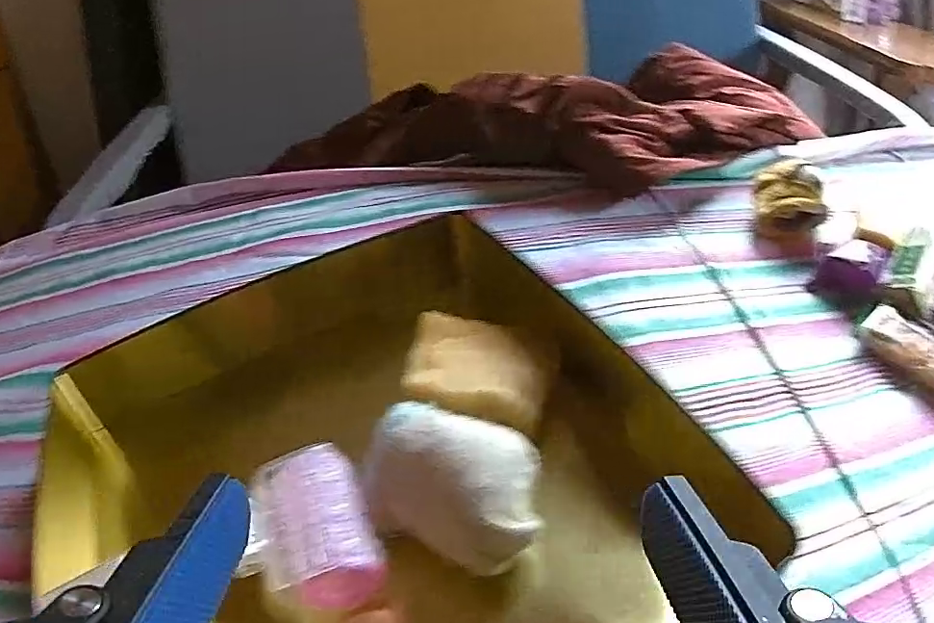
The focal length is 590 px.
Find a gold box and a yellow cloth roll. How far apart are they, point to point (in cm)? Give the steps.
Gold box: at (615, 376), depth ≈ 26.4 cm
Yellow cloth roll: at (476, 368), depth ≈ 27.9 cm
Offset in the image plane ≈ 6.3 cm
Depth offset = 27.9 − 26.4 = 1.5 cm
Total distance = √(offset in the image plane² + depth offset²) = √(6.3² + 1.5²) = 6.5 cm
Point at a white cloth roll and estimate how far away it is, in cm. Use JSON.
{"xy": [462, 488], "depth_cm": 21.0}
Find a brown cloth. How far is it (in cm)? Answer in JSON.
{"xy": [572, 117], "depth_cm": 45.2}
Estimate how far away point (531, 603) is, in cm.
22.2
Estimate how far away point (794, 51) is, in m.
0.86
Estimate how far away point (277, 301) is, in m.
0.34
